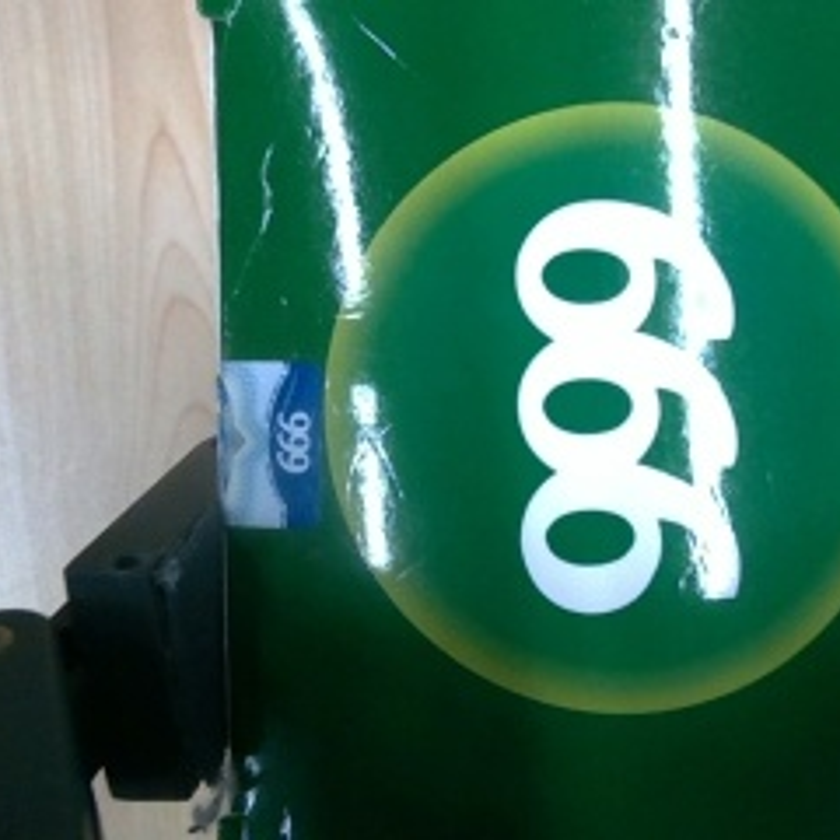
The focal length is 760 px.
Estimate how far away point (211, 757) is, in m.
0.07
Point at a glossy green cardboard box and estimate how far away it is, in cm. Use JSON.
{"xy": [603, 218], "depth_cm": 7.4}
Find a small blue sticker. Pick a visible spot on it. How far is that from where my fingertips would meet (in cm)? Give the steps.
Where the fingertips would meet: at (587, 463), depth: about 11.2 cm
Small blue sticker: at (267, 390), depth: about 7.5 cm
Forward = object depth - fingertip depth = 7.5 - 11.2 = -3.7 cm
Right of the fingertips: about -3.4 cm
Down from the fingertips: about -0.9 cm
Total distance = sqrt(forward^2 + right^2 + down^2) = sqrt((-3.7)^2 + (-3.4)^2 + (-0.9)^2) = 5.1 cm
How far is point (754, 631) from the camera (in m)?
0.08
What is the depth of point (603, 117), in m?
0.07
